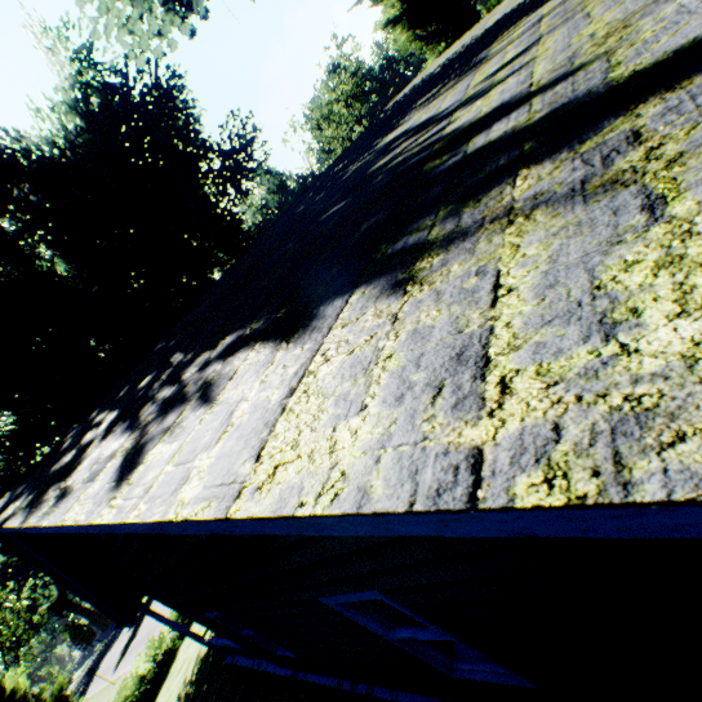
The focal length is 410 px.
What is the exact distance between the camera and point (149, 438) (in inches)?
90.4

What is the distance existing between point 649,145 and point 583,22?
2536mm

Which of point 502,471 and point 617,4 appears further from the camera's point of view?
point 617,4

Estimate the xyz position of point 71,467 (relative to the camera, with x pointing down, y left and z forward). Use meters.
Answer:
(0.94, 2.24, 3.25)

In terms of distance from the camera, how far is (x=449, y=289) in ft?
4.01

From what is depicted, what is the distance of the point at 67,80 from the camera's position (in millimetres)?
18130

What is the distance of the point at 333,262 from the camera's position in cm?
247

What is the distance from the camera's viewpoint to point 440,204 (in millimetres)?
1906

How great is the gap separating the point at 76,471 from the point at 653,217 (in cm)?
358

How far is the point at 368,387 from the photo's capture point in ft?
3.65

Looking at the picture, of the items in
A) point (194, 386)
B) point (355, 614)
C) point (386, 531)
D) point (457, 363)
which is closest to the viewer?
point (386, 531)

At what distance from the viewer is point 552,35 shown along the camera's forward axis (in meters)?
3.23

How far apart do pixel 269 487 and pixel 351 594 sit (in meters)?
2.82

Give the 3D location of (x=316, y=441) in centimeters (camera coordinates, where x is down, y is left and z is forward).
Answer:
(24, 9, 108)

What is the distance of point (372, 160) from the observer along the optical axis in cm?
524

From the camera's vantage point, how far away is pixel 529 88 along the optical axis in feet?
7.99

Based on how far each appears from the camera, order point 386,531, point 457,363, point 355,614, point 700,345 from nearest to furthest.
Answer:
point 700,345
point 386,531
point 457,363
point 355,614

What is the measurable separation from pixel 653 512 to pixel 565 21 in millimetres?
4208

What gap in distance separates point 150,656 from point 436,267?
25.5 metres

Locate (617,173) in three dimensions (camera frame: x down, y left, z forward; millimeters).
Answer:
(-458, -688, 1082)

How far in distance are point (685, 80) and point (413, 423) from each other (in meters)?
1.30

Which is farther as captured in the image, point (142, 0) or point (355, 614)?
point (142, 0)

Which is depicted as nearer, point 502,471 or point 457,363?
point 502,471
